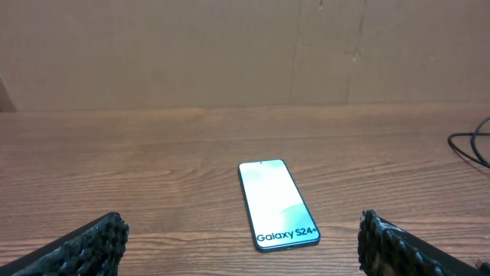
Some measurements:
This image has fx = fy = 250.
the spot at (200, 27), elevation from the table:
18.0cm.
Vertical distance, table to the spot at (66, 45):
15.1cm.
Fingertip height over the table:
16.8cm.
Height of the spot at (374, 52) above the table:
12.4cm.
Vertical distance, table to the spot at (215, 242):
0.0cm.
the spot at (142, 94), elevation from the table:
3.5cm.
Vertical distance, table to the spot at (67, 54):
13.1cm.
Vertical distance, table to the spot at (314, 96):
1.8cm.
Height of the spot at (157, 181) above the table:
0.0cm.
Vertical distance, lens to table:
24.5cm.
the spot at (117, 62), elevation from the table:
11.2cm.
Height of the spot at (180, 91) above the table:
4.1cm.
